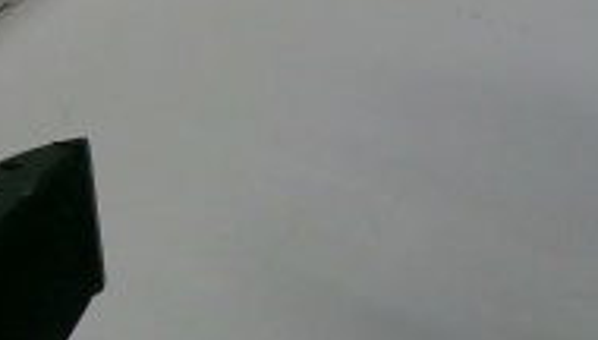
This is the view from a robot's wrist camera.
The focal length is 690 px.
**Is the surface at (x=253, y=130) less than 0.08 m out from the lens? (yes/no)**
No.

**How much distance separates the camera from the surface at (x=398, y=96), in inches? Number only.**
6.9

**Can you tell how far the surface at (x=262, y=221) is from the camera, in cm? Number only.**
16.0

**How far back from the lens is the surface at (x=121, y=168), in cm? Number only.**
17.7

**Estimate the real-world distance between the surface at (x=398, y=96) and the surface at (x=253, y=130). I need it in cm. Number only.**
3.8

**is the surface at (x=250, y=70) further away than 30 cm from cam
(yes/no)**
No.

